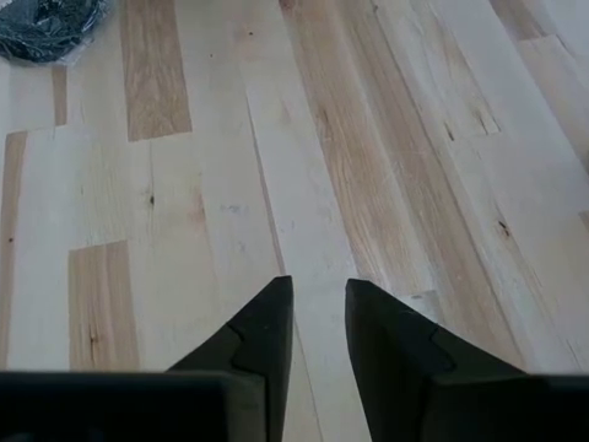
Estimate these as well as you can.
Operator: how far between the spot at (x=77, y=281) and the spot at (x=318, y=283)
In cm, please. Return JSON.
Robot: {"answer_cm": 15.0}
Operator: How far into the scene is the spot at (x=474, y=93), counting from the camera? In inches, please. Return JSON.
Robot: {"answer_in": 12.1}
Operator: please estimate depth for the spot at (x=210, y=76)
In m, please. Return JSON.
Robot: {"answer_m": 0.308}
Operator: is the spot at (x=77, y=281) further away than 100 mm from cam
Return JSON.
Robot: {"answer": true}
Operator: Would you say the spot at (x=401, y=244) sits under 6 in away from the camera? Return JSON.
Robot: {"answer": false}
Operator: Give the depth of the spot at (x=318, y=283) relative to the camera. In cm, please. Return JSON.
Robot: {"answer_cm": 24.7}
